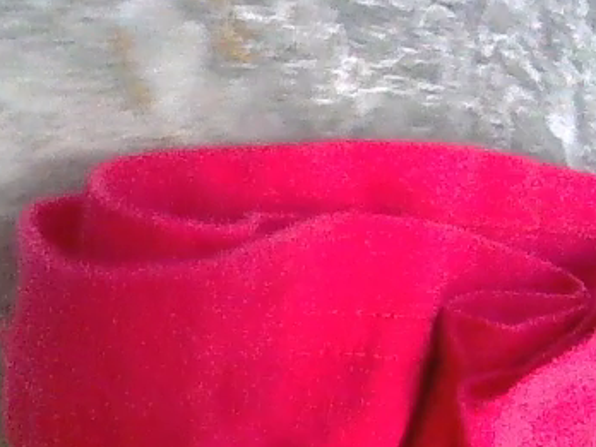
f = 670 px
Kindly provide the distance between point (423, 418) and point (252, 278).
1. 82 mm
2. 44 mm
Answer: 2
Estimate the camera's range to point (369, 28).
1. 111 mm
2. 230 mm
Answer: 1
Which lies at the greater depth: point (252, 278) or point (423, 418)?
1. point (252, 278)
2. point (423, 418)
Answer: 2
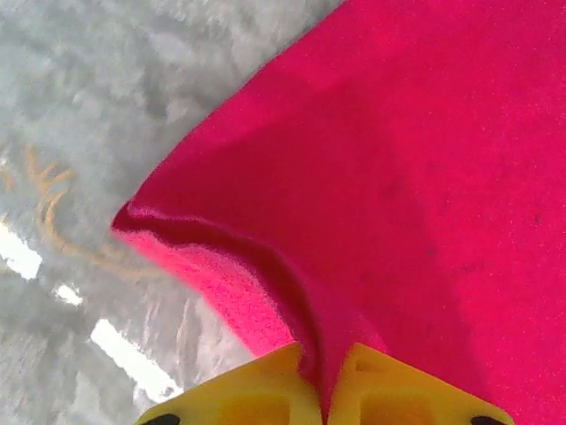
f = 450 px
Kindly provide the distance between point (159, 143) and point (454, 125).
1. 114 mm
2. 217 mm
3. 412 mm
4. 60 mm
Answer: 1
Estimate the camera's range to point (471, 24).
1. 43 mm
2. 22 mm
3. 165 mm
4. 85 mm
Answer: 3
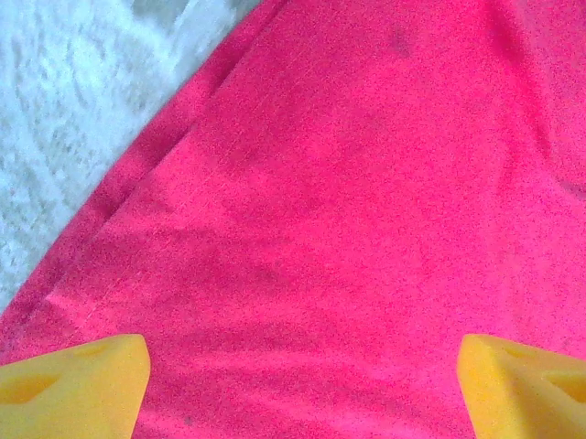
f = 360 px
Kindly provide the distance between point (220, 295) and point (217, 57).
1. 47 mm
2. 85 mm
3. 26 mm
Answer: 2
Estimate the camera's range to point (385, 189).
1. 80 mm
2. 168 mm
Answer: 2
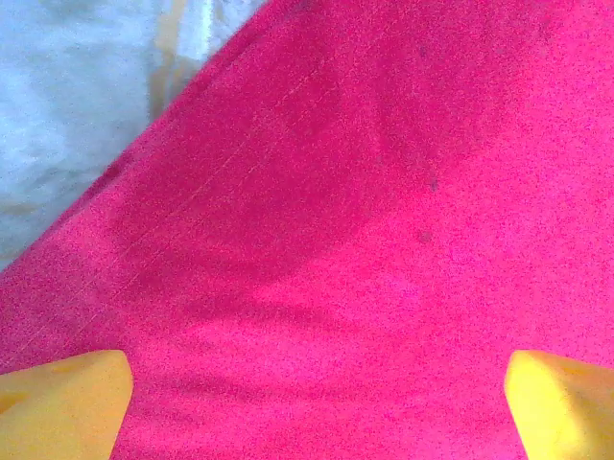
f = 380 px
Kindly provide the distance between point (84, 23) and point (276, 319).
1. 357 mm
2. 179 mm
3. 90 mm
4. 713 mm
Answer: 3
Estimate the camera's range to point (467, 192).
1. 260 mm
2. 137 mm
Answer: 2
